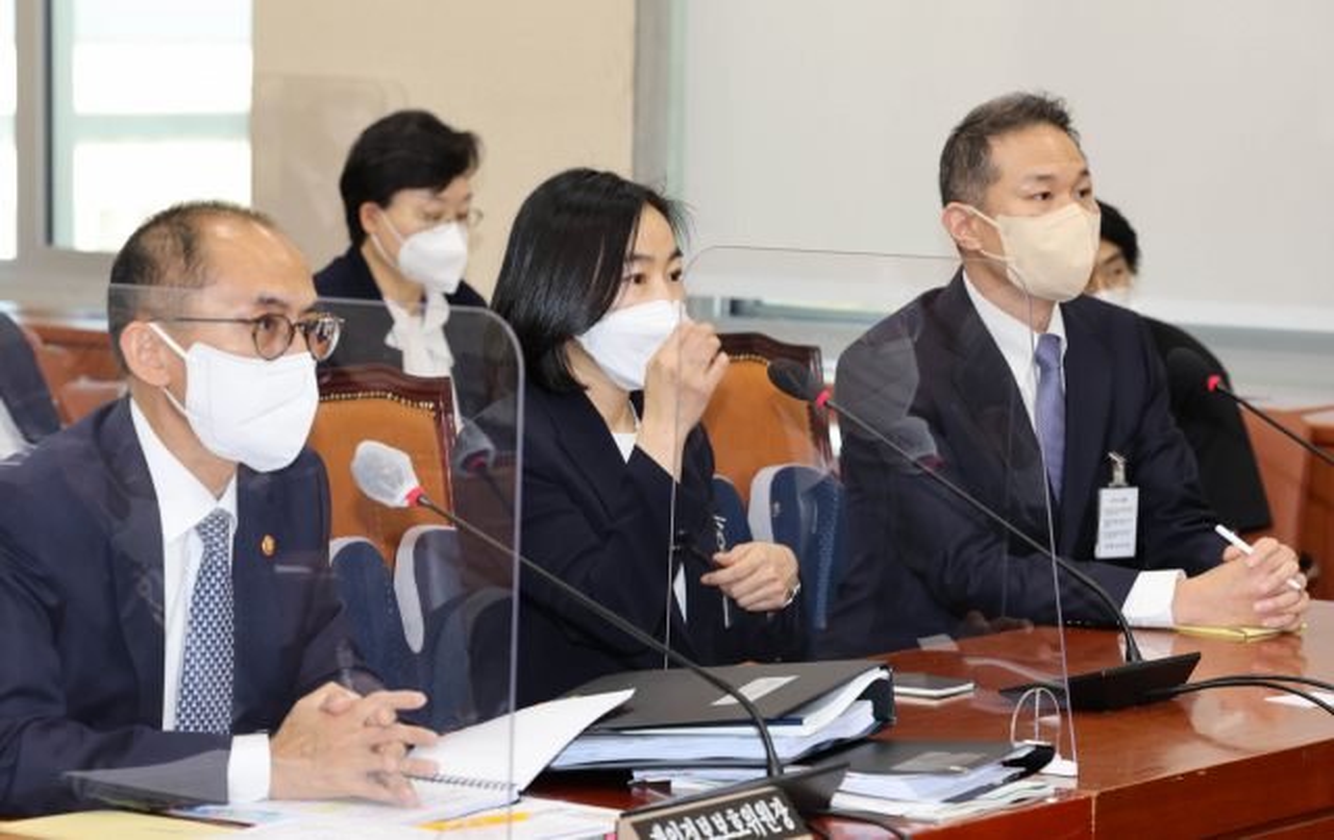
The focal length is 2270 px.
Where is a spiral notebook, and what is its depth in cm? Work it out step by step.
Location: (459, 770)
Edge pixels: (176, 811), (630, 695)
Apparent size = √((630 - 176)² + (811 - 695)²) = 469 px
Actual size ≈ 37.8 cm
Distance = focal length · actual size / apparent size = 2270 · 37.8 / 469 = 183.0 cm
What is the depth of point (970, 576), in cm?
230.0
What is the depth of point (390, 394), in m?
1.840
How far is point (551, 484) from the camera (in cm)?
266.4
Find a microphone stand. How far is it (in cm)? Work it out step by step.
Location: (776, 774)
Edge pixels: (417, 490), (826, 803)
Apparent size = √((826 - 417)² + (803 - 490)²) = 515 px
Actual size ≈ 44.4 cm
Distance = focal length · actual size / apparent size = 2270 · 44.4 / 515 = 195.7 cm
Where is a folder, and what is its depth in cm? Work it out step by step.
Location: (745, 678)
Edge pixels: (570, 695), (891, 682)
Apparent size = √((891 - 570)² + (695 - 682)²) = 321 px
Actual size ≈ 29.6 cm
Distance = focal length · actual size / apparent size = 2270 · 29.6 / 321 = 209.3 cm
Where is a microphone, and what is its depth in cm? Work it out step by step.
Location: (407, 490)
Edge pixels: (357, 449), (836, 786)
Apparent size = √((836 - 357)² + (786 - 449)²) = 586 px
Actual size ≈ 48.0 cm
Distance = focal length · actual size / apparent size = 2270 · 48.0 / 586 = 185.9 cm
